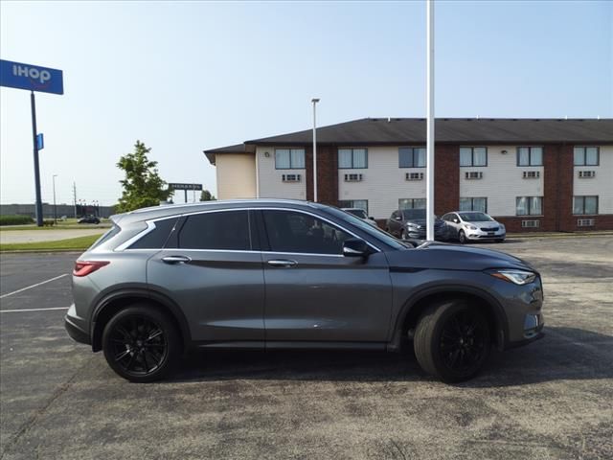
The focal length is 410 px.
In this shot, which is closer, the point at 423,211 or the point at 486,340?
the point at 486,340

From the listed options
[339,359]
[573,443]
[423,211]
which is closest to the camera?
[573,443]

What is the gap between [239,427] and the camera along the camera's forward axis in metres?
3.11

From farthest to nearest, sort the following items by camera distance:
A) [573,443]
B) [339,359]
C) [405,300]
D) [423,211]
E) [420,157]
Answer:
[420,157] > [423,211] > [339,359] > [405,300] > [573,443]

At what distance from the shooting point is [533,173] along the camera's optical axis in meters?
28.8

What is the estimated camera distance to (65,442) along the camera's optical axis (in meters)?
3.00

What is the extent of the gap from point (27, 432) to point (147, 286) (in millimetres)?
1414

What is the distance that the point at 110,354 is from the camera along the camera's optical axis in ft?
12.9

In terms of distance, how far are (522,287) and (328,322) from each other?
183cm

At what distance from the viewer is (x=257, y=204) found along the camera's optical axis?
4.08 m

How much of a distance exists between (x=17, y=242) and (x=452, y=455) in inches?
1142

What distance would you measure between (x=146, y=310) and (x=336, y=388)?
1.93 metres

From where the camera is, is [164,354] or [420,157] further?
[420,157]

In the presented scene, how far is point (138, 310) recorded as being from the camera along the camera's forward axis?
3.89 metres

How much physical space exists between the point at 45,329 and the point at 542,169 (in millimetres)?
31216

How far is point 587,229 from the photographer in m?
29.0

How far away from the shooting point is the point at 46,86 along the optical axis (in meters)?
43.8

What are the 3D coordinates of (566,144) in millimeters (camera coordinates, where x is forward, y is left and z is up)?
(28703, -18298, 6032)

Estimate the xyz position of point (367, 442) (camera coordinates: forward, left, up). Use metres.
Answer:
(2.85, -0.43, -1.48)

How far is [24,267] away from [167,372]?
1297 cm

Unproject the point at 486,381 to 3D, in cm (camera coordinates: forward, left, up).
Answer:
(376, -165, -140)

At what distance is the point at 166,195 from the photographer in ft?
112

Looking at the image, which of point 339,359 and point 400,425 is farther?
point 339,359
